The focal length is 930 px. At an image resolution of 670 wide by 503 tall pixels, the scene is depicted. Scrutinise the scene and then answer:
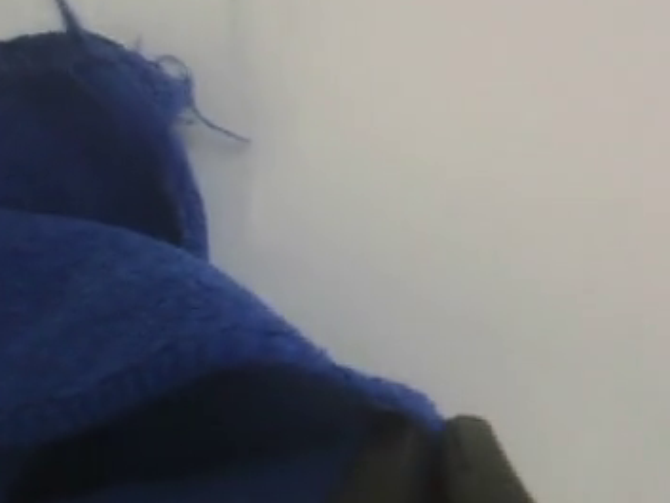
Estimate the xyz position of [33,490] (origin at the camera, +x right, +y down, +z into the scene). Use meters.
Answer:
(-0.054, 0.043, 0.177)

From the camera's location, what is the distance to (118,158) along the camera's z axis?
191mm

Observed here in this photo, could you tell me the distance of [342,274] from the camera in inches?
6.85

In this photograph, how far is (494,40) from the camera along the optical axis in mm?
168

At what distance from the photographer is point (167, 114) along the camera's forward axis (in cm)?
18.8

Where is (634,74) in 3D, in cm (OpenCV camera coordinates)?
(5.2, -3.1, 15.8)

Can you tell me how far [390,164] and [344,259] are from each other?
0.77 inches

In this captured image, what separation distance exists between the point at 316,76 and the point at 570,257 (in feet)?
0.199

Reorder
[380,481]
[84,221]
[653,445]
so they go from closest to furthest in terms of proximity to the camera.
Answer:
[380,481] < [653,445] < [84,221]

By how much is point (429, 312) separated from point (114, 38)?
0.293ft

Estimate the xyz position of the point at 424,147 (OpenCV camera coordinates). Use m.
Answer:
(0.016, -0.019, 0.171)

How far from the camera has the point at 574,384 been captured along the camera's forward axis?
0.509 feet

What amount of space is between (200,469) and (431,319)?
0.048 m

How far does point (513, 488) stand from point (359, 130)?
0.095m

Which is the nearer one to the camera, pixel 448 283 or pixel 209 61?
pixel 448 283

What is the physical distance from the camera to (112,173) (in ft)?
0.627

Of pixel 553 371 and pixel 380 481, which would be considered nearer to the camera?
pixel 380 481

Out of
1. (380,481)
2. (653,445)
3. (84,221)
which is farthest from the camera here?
(84,221)

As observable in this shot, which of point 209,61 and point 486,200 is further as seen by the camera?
point 209,61

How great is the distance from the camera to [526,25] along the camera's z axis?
167 millimetres

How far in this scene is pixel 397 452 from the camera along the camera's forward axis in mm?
103

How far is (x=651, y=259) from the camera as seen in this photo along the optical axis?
0.153 metres

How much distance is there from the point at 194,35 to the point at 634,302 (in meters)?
0.102
